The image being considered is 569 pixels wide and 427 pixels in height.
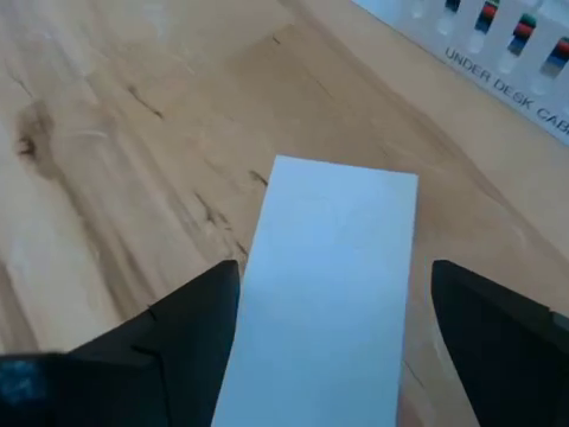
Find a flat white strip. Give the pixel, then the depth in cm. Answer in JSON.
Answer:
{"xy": [334, 261], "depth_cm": 10.8}

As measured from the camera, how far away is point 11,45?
193 mm

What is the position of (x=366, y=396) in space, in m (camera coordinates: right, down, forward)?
(0.021, 0.047, 0.097)

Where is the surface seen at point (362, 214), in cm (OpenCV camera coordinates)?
(2.3, 0.0, 11.4)

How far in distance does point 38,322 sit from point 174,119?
0.090 metres

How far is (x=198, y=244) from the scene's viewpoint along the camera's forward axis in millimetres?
140

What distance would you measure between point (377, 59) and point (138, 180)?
11.2cm

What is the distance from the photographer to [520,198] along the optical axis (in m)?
0.133

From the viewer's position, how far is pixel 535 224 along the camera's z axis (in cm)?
12.9

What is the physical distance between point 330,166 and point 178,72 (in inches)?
3.74

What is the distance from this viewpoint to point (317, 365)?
3.92 inches

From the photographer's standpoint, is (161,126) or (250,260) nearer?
(250,260)

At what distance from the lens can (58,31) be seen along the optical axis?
0.194 meters

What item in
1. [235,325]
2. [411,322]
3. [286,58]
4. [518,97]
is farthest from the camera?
[286,58]

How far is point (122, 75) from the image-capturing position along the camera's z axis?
6.99 inches

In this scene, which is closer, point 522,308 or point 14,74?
point 522,308

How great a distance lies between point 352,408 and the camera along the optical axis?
0.317 feet

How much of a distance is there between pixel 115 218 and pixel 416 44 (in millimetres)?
144
